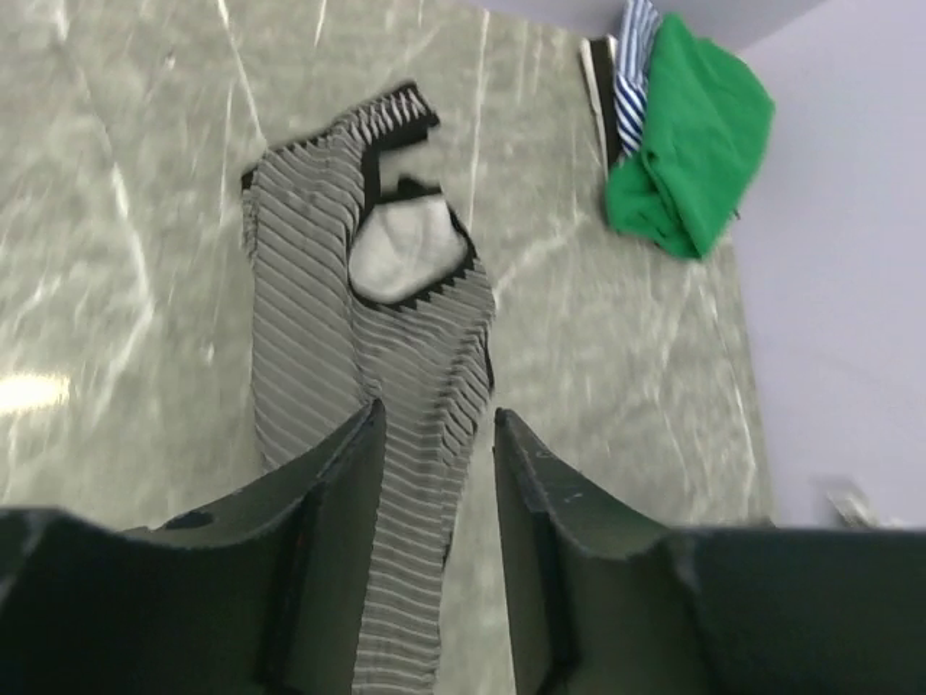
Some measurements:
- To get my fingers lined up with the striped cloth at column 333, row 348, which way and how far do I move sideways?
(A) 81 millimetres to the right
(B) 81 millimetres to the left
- B
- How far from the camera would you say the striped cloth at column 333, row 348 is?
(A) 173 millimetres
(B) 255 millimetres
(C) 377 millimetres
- C
